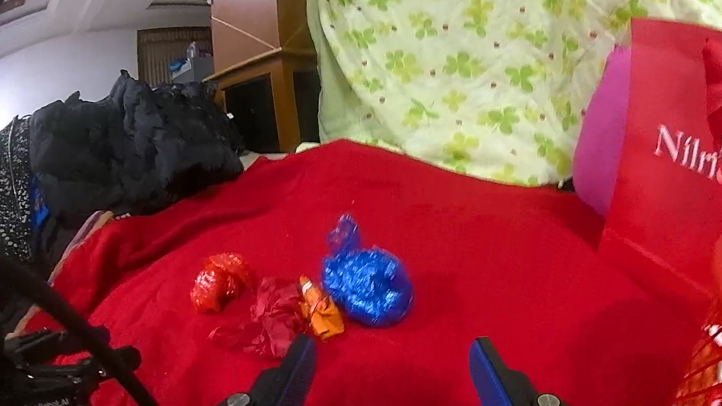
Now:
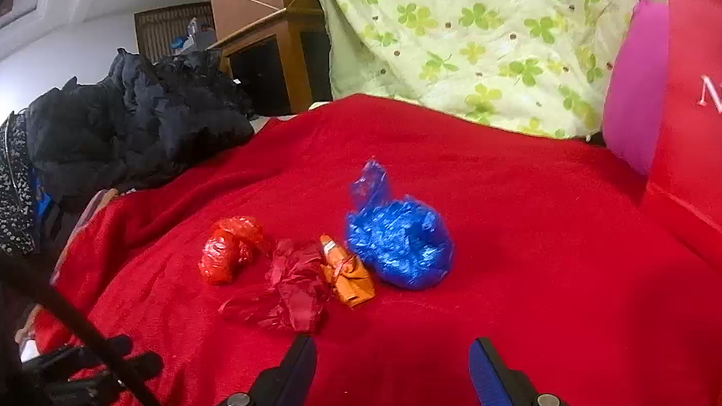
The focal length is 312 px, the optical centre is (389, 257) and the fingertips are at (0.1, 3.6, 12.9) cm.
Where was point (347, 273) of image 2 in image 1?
[321, 310]
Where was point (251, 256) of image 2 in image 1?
[237, 289]
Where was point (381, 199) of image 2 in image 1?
[353, 248]
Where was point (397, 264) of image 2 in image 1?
[363, 304]
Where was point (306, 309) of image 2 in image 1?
[284, 339]
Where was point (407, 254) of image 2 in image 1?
[372, 296]
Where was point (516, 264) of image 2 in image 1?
[472, 306]
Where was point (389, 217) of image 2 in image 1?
[358, 264]
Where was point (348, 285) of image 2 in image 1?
[321, 320]
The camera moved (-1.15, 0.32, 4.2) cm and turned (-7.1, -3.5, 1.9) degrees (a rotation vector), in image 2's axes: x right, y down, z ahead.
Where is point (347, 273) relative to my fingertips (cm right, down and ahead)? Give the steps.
Same point in image 1: (321, 310)
Lens distortion: small
Without the rotation = (321, 310) rotated by (7.1, 3.5, -1.9) degrees = (343, 272)
Shift in x = 343 - 347 = -4 px, too small to triangulate
Depth by eye ≈ 24.7 cm
Right of the camera = (x - centre x) × depth / focal length = (347 - 389) × 24.7 / 312 = -3.3 cm
Down from the camera = (y - centre y) × depth / focal length = (273 - 257) × 24.7 / 312 = 1.3 cm
From the fingertips = (right, down, depth) - fingertips = (-3.3, 1.3, 24.7) - (0.1, 3.6, 12.9) = (-3.4, -2.3, 11.8) cm
Would the fingertips close on that exact spot? no
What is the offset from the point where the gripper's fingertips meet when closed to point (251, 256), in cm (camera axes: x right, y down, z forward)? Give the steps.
Same point in image 1: (237, 289)
Lens distortion: too large to triangulate
Depth by eye ≈ 32.1 cm
Right of the camera ≈ -15.3 cm
Down from the camera ≈ -0.1 cm
From the fingertips = (right, down, depth) - fingertips = (-15.3, -0.1, 32.1) - (0.1, 3.6, 12.9) = (-15.4, -3.7, 19.2) cm
Would the fingertips close on that exact spot? no
